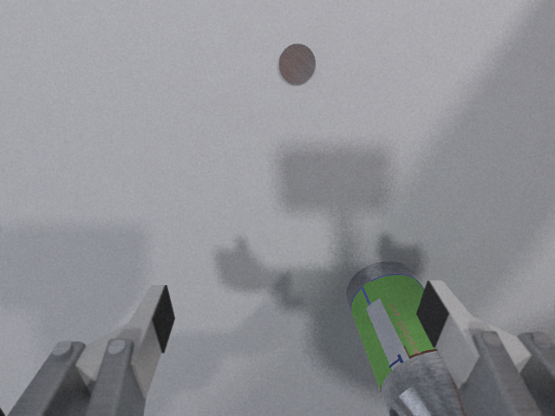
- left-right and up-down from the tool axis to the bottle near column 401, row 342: 67 millimetres right; 74 millimetres down
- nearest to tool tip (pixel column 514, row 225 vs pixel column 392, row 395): Pixel column 392, row 395
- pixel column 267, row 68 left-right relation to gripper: Left
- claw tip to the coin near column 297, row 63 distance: 125 millimetres
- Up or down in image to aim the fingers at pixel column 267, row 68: Up
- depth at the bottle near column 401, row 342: 185 millimetres
